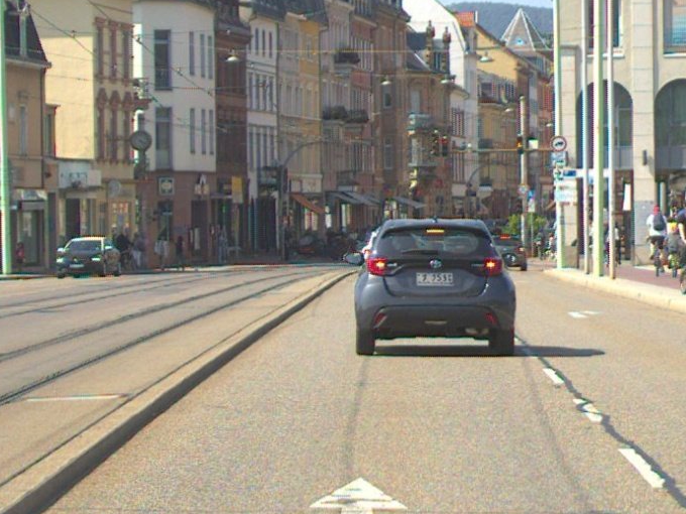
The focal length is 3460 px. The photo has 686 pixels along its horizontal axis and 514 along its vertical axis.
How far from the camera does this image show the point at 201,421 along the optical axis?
2430 centimetres

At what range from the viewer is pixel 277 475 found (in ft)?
64.8

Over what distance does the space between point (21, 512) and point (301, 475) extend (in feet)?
12.7

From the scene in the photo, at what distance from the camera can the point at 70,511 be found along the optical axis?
17154mm

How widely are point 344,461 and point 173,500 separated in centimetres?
284

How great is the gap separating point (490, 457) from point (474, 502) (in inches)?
130

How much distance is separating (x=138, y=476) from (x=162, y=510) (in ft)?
7.12

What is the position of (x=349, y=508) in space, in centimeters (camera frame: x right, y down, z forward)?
(3, 126, 1745)

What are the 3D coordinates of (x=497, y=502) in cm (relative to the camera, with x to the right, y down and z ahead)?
(80, 126, 1787)

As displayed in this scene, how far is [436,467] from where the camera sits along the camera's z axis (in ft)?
66.4

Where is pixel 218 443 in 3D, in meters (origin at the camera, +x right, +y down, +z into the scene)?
(-0.80, 1.19, 22.15)

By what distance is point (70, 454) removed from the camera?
1993 cm

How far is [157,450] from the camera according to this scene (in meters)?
21.2

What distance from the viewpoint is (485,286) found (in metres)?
36.4

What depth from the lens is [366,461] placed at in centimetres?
2067

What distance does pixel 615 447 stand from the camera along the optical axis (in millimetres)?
21717
